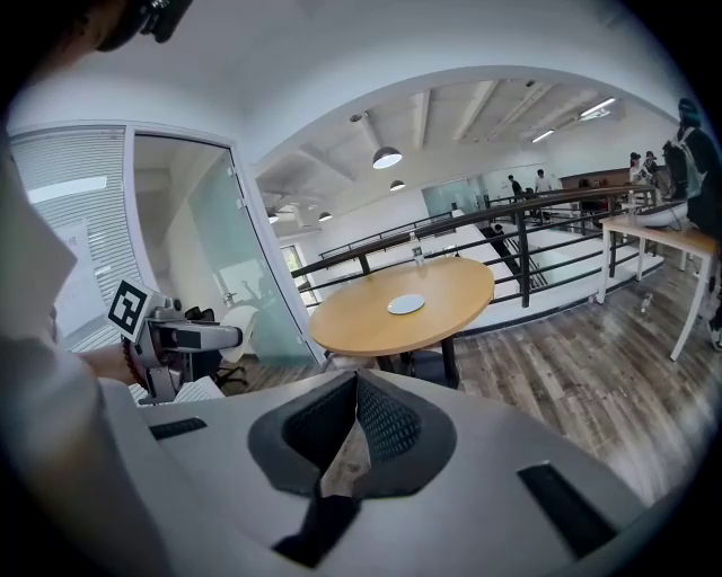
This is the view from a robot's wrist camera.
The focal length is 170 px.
In terms of distance to the camera, between the round wooden table located at (439, 294) and the point at (385, 150) the larger belongs to the point at (385, 150).
When the white disc located at (404, 303) and the point at (332, 134) are compared by distance to the camera, the closer is the white disc located at (404, 303).
The depth of the point at (223, 276) is 1.55 m.
